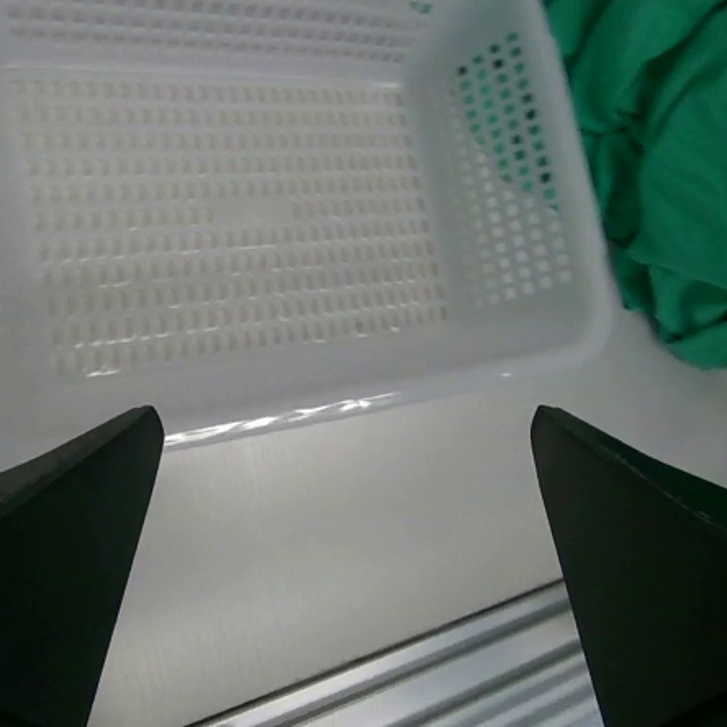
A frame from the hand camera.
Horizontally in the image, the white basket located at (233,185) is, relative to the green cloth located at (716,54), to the left.
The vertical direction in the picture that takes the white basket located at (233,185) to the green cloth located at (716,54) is up.
